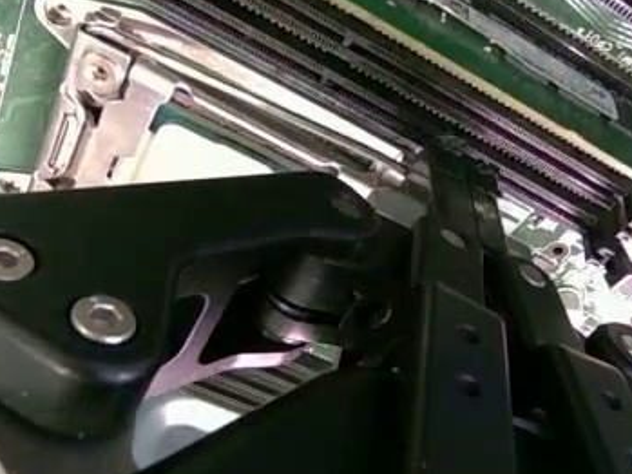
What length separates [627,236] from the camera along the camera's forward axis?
0.15 m

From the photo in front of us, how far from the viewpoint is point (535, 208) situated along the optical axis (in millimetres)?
162

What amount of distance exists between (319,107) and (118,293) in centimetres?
8.7

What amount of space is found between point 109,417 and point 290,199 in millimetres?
44

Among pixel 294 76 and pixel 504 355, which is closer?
pixel 504 355

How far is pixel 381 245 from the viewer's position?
11.5 cm

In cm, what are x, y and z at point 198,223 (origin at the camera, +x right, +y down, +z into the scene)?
(-1.5, -0.2, 9.4)

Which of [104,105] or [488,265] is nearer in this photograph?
[488,265]

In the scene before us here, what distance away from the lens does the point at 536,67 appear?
0.398ft

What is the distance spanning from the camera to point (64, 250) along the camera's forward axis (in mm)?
81

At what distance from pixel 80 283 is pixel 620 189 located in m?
0.12

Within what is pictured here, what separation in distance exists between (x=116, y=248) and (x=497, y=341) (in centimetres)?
4.8

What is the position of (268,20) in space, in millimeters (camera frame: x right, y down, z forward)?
(-9, -43, 143)

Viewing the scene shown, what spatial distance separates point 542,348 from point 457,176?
51mm

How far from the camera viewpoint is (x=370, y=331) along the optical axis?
0.11 metres

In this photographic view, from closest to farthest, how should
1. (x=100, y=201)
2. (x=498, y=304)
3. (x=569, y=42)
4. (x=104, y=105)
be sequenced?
(x=100, y=201) → (x=498, y=304) → (x=569, y=42) → (x=104, y=105)

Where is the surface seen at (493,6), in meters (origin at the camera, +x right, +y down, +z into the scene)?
(0.033, -0.042, 0.129)

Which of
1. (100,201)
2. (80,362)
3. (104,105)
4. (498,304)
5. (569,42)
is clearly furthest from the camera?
(104,105)

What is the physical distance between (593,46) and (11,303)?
115 mm

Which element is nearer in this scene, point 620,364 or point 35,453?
point 35,453

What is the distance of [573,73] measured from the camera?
0.13 metres

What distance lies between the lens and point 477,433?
0.07m

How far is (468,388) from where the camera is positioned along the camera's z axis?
0.267ft
